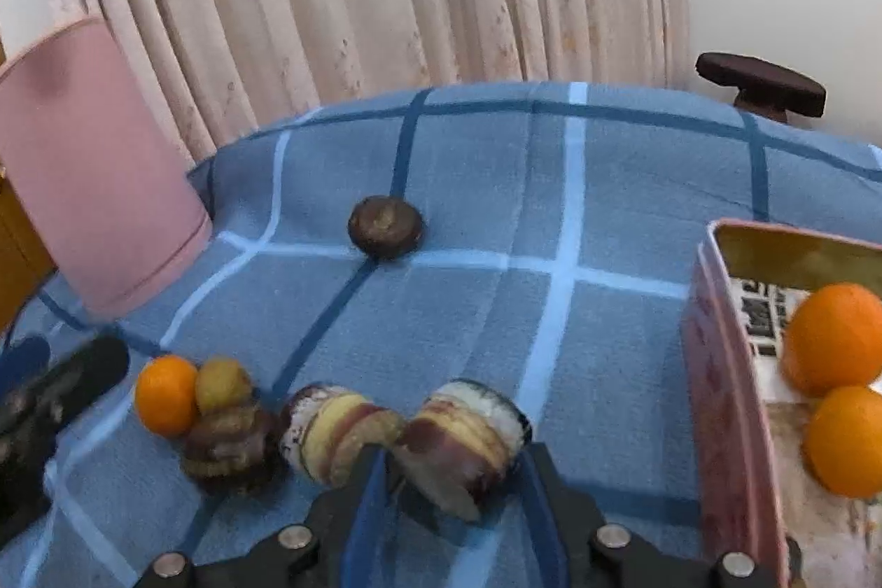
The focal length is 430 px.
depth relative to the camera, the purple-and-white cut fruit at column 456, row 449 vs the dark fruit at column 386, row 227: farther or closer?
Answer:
closer
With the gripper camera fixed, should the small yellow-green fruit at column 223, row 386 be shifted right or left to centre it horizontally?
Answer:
right
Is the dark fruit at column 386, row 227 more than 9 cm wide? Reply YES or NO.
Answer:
NO
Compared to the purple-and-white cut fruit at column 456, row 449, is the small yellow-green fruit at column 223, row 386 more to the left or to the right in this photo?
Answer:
left
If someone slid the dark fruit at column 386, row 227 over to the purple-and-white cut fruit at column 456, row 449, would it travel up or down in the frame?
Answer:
down
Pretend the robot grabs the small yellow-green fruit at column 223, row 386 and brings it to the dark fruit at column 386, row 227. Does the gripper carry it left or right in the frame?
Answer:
right
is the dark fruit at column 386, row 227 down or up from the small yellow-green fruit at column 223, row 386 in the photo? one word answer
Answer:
up
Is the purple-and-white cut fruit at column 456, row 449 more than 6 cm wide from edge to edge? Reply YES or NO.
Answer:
NO
